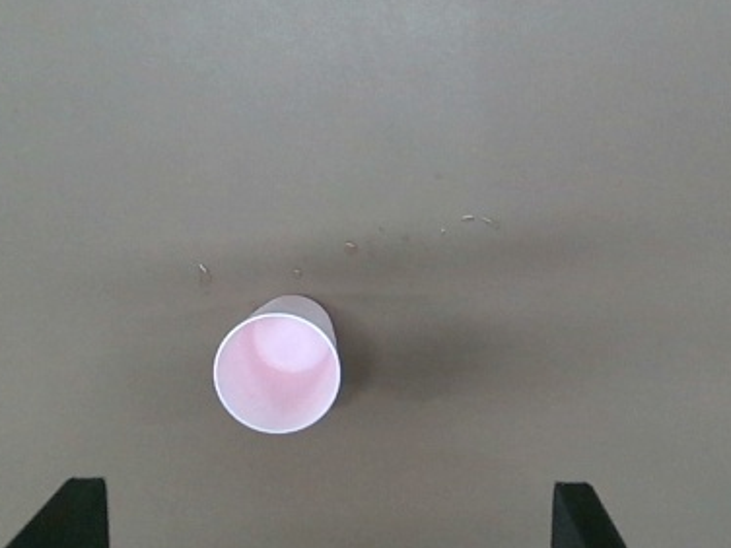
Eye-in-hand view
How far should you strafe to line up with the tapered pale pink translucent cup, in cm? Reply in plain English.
Roughly 6.4 centimetres left.
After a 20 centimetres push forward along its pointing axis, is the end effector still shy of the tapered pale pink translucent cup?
Yes
